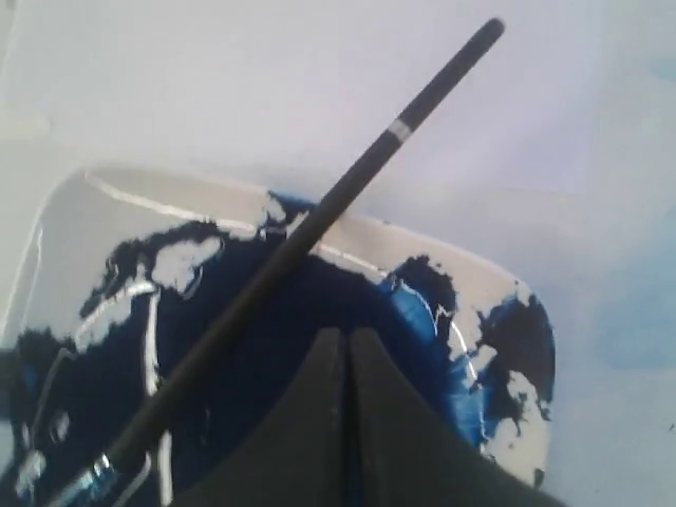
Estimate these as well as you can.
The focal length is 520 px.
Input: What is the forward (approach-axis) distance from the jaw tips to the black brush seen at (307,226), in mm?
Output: That'd be 115 mm.
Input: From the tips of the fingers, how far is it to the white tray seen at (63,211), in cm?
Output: 20.0 cm in a straight line.
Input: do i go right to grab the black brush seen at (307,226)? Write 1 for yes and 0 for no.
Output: 0
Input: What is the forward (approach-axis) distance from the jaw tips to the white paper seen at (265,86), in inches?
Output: That'd be 6.7 in.
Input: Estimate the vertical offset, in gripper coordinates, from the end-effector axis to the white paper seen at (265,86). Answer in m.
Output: Go 0.050 m up.
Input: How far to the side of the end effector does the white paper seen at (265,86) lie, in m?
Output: 0.035 m to the left, roughly.
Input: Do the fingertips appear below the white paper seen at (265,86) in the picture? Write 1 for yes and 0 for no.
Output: 1.
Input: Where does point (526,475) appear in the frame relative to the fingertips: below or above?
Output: Point (526,475) appears below the fingertips in the frame.
